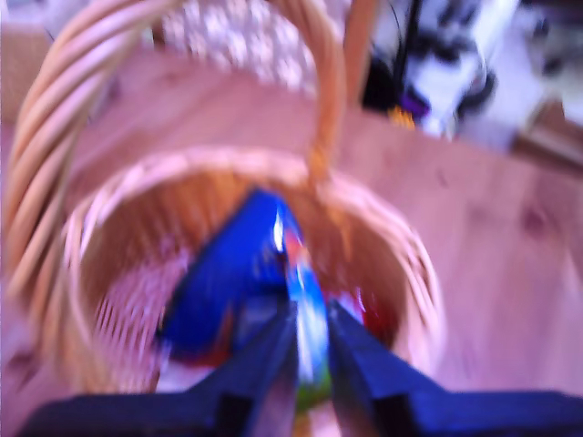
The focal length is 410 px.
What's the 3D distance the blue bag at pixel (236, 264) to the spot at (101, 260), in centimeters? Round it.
Straight line: 11 centimeters.
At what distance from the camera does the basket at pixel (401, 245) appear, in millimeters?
About 232 millimeters.
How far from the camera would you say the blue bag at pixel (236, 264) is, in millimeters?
That's 209 millimeters.
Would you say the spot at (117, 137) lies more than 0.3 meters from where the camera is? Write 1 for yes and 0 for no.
1
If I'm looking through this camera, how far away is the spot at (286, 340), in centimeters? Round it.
Roughly 10 centimeters.
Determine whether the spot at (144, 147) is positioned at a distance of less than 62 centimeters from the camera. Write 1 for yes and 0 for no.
1
